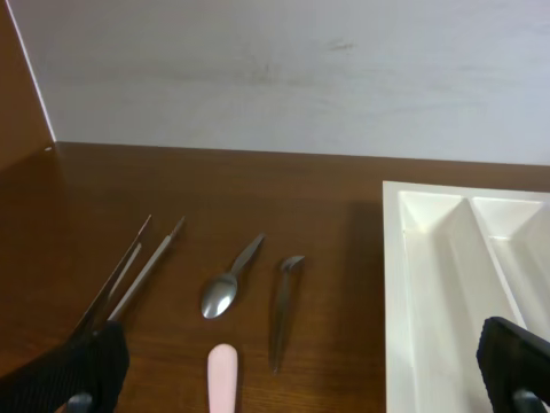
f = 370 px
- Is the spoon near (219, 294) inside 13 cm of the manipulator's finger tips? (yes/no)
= no
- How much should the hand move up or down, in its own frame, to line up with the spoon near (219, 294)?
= down by 14.6 cm
